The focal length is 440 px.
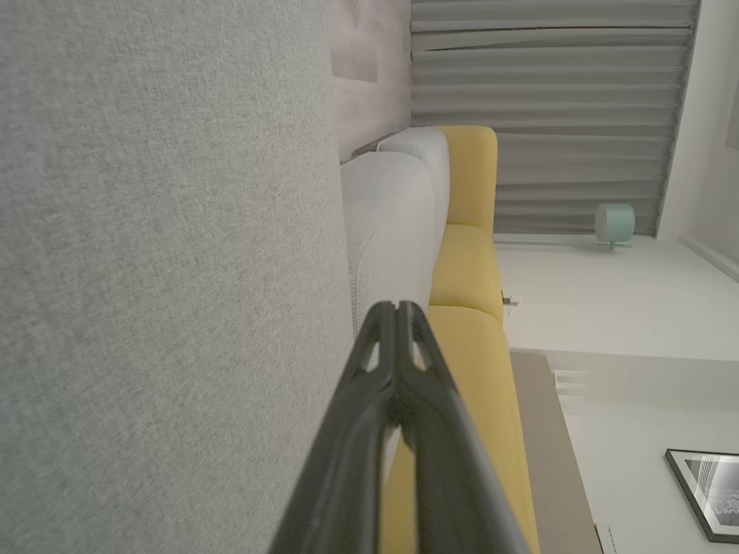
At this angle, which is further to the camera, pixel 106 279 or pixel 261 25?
pixel 261 25

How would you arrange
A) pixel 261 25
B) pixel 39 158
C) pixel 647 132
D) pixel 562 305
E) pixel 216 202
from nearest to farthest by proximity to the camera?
pixel 39 158, pixel 216 202, pixel 261 25, pixel 562 305, pixel 647 132

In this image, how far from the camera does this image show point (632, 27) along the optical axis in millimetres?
2994

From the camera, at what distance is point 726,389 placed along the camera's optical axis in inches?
72.77

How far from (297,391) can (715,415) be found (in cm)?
234.7

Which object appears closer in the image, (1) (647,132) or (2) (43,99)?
(2) (43,99)

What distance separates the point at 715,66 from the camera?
289.8cm

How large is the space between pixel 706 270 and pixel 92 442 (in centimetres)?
357.9

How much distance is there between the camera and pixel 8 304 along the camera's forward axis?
11.4cm

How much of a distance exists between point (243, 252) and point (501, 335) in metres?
1.52

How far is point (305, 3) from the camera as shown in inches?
12.36

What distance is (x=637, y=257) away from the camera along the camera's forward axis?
3.05 meters

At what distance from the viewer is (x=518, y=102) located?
3.35 m

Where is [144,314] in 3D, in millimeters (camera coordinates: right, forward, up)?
(-80, 157, -13)

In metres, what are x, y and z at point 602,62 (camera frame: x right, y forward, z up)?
(1.740, 3.121, 1.609)

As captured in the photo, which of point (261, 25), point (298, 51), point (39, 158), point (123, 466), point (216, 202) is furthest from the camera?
point (298, 51)

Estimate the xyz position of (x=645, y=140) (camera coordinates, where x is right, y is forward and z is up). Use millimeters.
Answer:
(2160, 3253, 1073)

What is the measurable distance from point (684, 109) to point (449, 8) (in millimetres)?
1906

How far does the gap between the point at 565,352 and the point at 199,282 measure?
2059 mm

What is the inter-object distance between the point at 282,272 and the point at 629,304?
261.5 cm

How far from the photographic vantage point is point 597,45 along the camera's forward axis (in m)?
3.09

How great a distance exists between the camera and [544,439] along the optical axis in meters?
1.46
